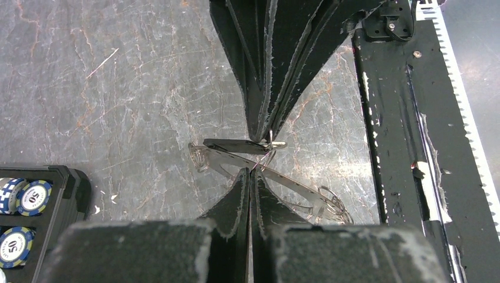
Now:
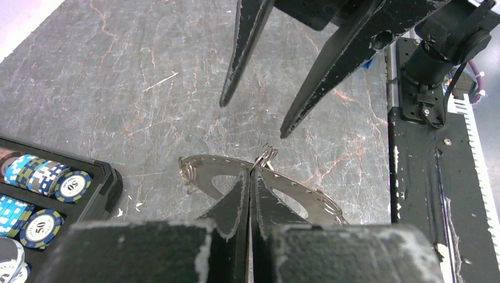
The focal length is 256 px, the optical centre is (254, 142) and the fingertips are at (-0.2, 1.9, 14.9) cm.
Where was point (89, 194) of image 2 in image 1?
[53, 202]
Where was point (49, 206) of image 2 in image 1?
[16, 224]
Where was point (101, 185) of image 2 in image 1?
[62, 190]
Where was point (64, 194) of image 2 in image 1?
[28, 208]
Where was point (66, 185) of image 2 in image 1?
[27, 198]
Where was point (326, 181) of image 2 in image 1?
[298, 126]
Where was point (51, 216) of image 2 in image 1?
[19, 233]
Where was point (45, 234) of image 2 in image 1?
[19, 252]
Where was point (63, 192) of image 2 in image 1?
[26, 206]
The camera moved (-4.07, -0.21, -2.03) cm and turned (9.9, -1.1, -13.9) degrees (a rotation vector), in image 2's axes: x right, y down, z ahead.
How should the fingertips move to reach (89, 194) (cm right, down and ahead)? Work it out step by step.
In image 1: (53, 202)
Lens distortion: small
Without the rotation = (53, 202) rotated by (-9.9, 1.1, 13.9) degrees = (39, 197)
Parallax in x = 39 - 89 = -50 px
Pixels from centre = 39 - 254 = -215 px
Depth = (focal length · move right - pixels from centre · move ahead) / parallax = (256 · (-4.07) - (-215) · (-2.03)) / (-50) = (-1041.92 - 436.45) / (-50) = -1478.37 / (-50) = 29.6 cm
Right of the camera ≈ -19.3 cm
Down from the camera ≈ 6.1 cm
From the fingertips = (right, down, depth) - fingertips = (-19.3, 6.1, 29.6) - (-0.2, 1.9, 14.9) = (-19.1, 4.2, 14.7) cm
Would the fingertips close on that exact spot? no
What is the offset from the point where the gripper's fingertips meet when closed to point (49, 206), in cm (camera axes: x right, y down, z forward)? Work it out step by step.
In image 1: (16, 224)
Lens distortion: small
Without the rotation = (16, 224) rotated by (-9.9, 1.1, 13.9) degrees = (-5, 210)
Parallax in x = -5 - 49 = -54 px
Pixels from centre = -5 - 254 = -259 px
Depth = (focal length · move right - pixels from centre · move ahead) / parallax = (256 · (-4.07) - (-259) · (-2.03)) / (-54) = (-1041.92 - 525.77) / (-54) = -1567.69 / (-54) = 29.0 cm
Right of the camera ≈ -23.4 cm
Down from the camera ≈ 7.4 cm
From the fingertips = (right, down, depth) - fingertips = (-23.4, 7.4, 29.0) - (-0.2, 1.9, 14.9) = (-23.2, 5.5, 14.1) cm
Would the fingertips close on that exact spot? no
